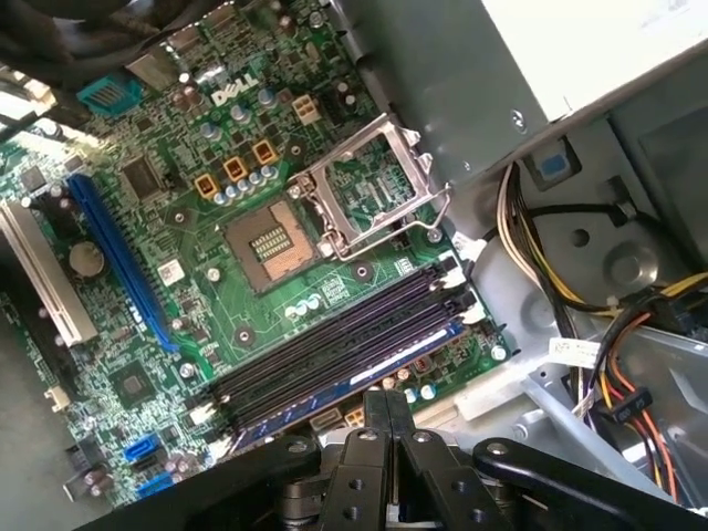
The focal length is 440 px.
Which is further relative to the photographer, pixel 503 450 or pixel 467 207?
pixel 467 207

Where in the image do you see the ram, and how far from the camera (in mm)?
[332,384], 233 mm

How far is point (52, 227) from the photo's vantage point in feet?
0.778

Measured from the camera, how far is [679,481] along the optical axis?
0.220 metres

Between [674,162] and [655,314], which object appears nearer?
[655,314]

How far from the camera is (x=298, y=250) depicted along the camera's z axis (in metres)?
0.238

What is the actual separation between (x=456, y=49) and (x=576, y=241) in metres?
0.161

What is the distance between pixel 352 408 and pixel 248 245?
0.105 meters

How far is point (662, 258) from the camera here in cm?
23.8

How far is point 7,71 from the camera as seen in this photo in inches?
8.14

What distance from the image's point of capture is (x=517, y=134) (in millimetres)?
111

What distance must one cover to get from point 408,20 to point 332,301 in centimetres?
14.2

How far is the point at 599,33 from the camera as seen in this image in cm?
9.0

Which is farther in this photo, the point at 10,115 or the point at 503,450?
the point at 10,115

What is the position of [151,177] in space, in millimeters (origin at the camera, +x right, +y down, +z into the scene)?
(-113, -51, 242)

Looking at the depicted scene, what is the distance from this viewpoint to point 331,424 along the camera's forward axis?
23.6 cm

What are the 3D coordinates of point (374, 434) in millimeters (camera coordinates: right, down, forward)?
(5, 44, 118)

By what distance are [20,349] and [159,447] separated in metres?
0.100
